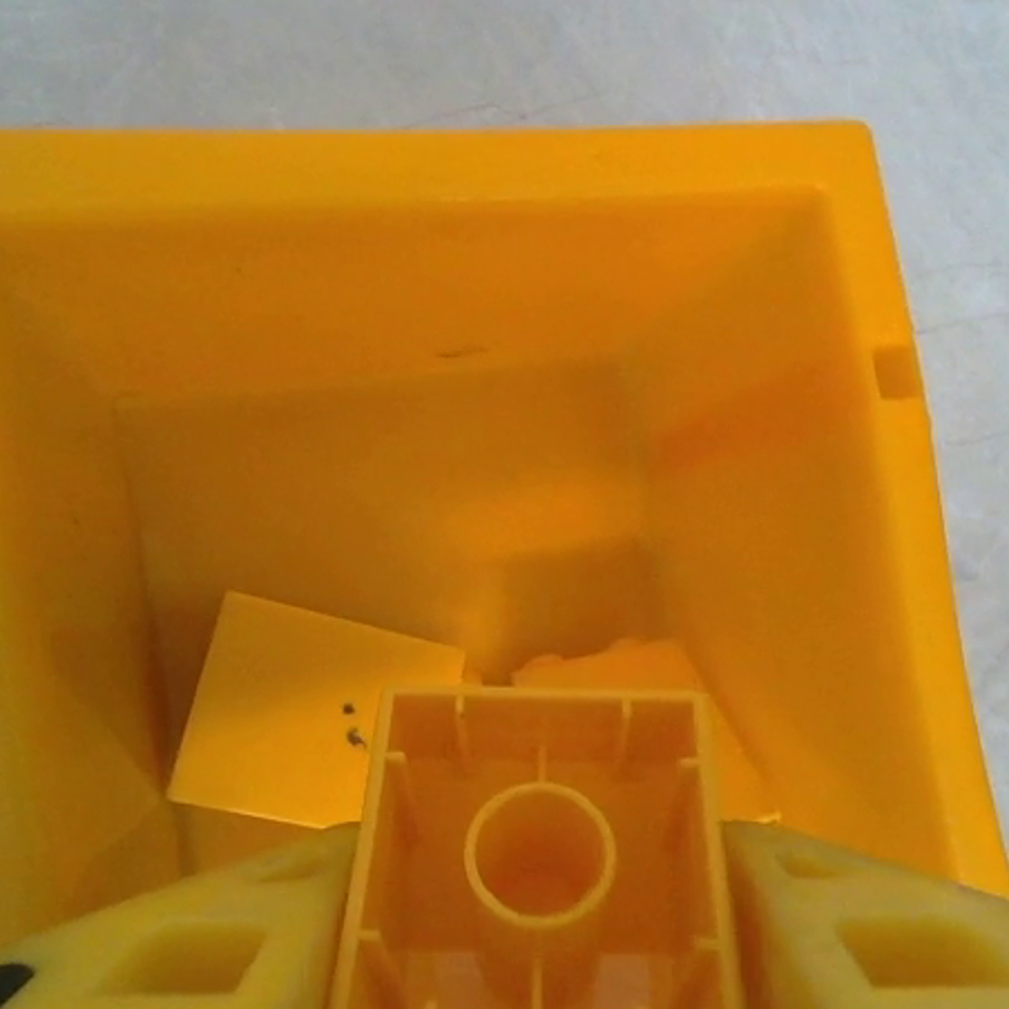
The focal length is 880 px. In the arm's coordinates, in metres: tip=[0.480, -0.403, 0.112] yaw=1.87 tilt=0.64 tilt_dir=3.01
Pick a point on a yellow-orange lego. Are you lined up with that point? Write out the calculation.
Yellow-orange lego: at (539, 860)
Where the gripper would land if it went straight down: (548, 870)
Gap right in the image ≈ -0.002 m
Gap up in the image ≈ 0.002 m
Image right, in the arm's axes = (cos(yaw), sin(yaw)) = (cos(1.87), sin(1.87)) = (-0.295, 0.956)
Image up, in the arm's axes = (-sin(yaw), cos(yaw)) = (-0.956, -0.295)
Move = gap right · image right + gap up · image up = -0.002 · (-0.295, 0.956) + 0.002 · (-0.956, -0.295) = (-0.001, -0.003) m
New position = tip + move = (0.480, -0.403) + (-0.001, -0.003) = (0.479, -0.406) m
Distance to move = √((-0.001)² + (-0.003)²) = 0.003 m
Lined up (within 0.02 m)? 0.003 < 0.02, so yes
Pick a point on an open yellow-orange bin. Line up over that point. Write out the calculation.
Open yellow-orange bin: at (353, 168)
Where the gripper would land if it went straight down: (548, 870)
Gap right in the image ≈ -0.022 m
Gap up in the image ≈ 0.077 m
Image right, in the arm's axes = (cos(yaw), sin(yaw)) = (cos(1.87), sin(1.87)) = (-0.295, 0.956)
Image up, in the arm's axes = (-sin(yaw), cos(yaw)) = (-0.956, -0.295)
Move = gap right · image right + gap up · image up = -0.022 · (-0.295, 0.956) + 0.077 · (-0.956, -0.295) = (-0.067, -0.044) m
New position = tip + move = (0.480, -0.403) + (-0.067, -0.044) = (0.413, -0.447) m
Distance to move = √((-0.067)² + (-0.044)²) = 0.080 m
Already lined up (within 0.02 m)? 0.080 ≥ 0.02, so no
